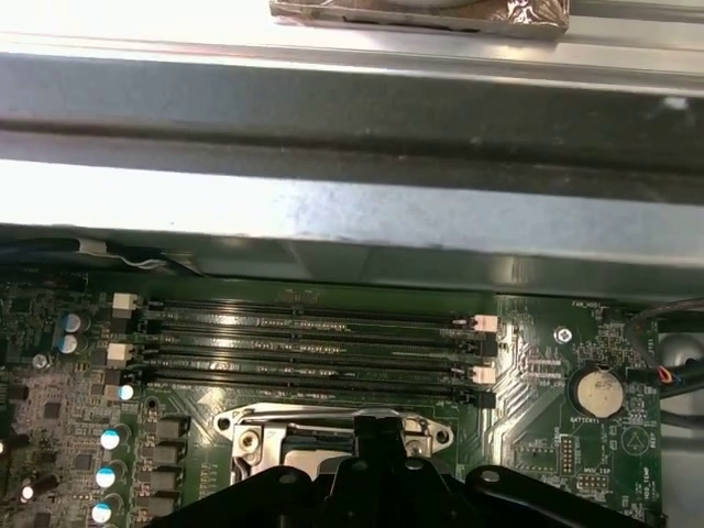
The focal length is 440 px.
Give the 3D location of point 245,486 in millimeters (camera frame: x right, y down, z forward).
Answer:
(-24, 50, 100)

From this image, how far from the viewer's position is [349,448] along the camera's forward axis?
0.179 meters

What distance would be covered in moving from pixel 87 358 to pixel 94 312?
0.020 metres

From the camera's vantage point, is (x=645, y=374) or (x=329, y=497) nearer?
(x=329, y=497)

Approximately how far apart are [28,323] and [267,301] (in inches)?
4.21

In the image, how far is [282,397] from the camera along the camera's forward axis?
0.615 feet

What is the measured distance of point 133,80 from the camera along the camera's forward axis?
0.151ft

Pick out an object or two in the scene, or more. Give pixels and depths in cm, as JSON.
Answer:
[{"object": "case wall", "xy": [352, 209], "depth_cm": 4.6}]

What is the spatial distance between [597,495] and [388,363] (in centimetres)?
10.6

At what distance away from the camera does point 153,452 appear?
18.4 cm

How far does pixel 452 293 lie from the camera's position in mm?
192

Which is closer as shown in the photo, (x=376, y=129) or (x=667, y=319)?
(x=376, y=129)

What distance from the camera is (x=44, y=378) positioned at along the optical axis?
0.617 feet

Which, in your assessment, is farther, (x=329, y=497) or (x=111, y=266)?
(x=111, y=266)

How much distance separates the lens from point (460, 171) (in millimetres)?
47

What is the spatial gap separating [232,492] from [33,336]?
0.483 ft

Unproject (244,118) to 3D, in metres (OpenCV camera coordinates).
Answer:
(-0.011, -0.016, 0.045)

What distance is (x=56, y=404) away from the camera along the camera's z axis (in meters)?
0.186
